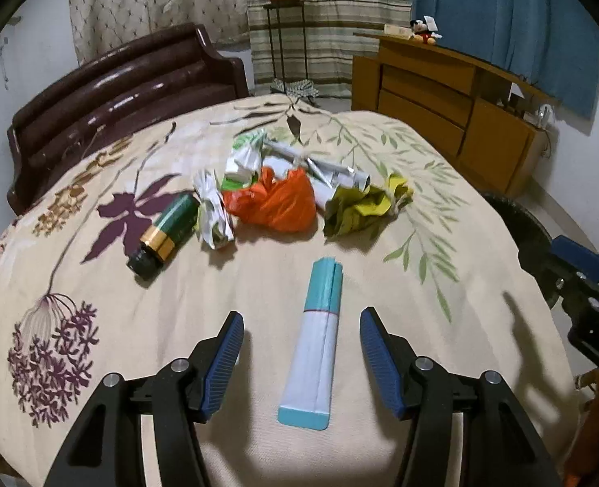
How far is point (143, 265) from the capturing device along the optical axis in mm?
144

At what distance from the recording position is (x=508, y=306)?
0.388 feet

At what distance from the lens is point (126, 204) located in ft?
0.68

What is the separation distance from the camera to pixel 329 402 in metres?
0.10

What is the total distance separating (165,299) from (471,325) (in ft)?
0.62

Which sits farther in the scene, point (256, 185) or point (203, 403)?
point (256, 185)

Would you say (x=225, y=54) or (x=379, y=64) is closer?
(x=379, y=64)

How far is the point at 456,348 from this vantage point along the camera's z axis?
0.11m

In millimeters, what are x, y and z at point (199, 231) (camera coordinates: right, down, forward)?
(-60, -7, 142)

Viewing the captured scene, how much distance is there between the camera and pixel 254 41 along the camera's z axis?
1679 mm

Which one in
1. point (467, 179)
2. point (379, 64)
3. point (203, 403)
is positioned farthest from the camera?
point (379, 64)

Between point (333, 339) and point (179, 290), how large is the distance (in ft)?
0.33

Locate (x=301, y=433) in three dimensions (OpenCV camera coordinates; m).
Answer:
(0.001, 0.087, 0.090)

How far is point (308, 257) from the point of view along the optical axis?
156 millimetres

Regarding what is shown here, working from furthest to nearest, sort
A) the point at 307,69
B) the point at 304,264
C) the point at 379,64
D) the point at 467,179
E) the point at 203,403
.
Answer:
the point at 307,69
the point at 379,64
the point at 467,179
the point at 304,264
the point at 203,403

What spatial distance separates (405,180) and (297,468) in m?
0.20

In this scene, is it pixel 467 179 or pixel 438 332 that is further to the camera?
pixel 467 179

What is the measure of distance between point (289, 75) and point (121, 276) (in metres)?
2.18

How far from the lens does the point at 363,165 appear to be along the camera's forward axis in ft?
0.72

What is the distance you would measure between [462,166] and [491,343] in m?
1.36

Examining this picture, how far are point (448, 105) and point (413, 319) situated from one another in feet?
4.50

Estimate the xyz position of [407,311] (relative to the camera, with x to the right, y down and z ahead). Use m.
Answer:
(0.060, 0.038, 0.126)

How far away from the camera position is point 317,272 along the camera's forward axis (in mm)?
135
